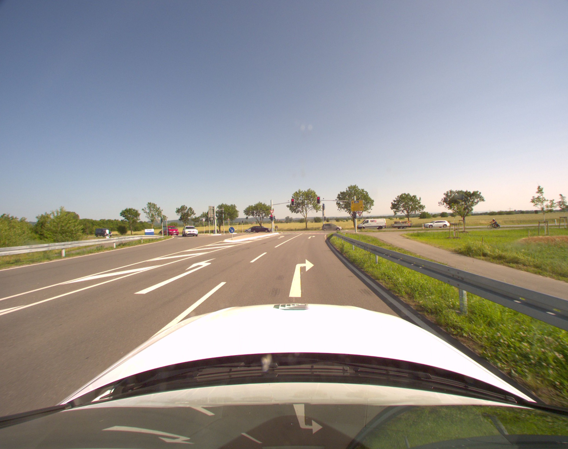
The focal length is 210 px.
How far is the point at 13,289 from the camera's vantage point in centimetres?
531

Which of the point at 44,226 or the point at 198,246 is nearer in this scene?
the point at 198,246

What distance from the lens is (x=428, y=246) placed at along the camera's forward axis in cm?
1936

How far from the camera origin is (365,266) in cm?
720

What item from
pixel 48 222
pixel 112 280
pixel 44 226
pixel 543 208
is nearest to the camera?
pixel 112 280

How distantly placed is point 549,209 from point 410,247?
19.3m

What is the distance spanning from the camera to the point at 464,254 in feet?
51.4

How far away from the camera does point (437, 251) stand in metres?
17.3

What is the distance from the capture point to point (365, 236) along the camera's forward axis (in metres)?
28.8

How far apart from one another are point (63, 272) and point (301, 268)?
8129mm

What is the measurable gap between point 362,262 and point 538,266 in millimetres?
11904

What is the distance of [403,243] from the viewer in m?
21.9

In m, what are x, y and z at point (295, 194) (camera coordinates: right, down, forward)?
(2.30, -8.34, 63.19)

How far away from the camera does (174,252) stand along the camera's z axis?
12859 mm

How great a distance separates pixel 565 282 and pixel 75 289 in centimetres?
1802

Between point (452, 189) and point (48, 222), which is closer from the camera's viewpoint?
point (48, 222)

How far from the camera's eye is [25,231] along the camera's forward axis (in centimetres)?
2665

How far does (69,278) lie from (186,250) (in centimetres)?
722

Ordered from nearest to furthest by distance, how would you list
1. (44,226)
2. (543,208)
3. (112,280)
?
(112,280) → (543,208) → (44,226)

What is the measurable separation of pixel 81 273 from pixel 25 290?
168 cm

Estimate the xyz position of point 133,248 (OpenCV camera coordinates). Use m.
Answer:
(-11.29, 1.78, 15.51)

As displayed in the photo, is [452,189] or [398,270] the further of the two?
[452,189]

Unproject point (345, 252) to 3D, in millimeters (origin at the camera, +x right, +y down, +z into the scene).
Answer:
(2853, 1439, 10622)
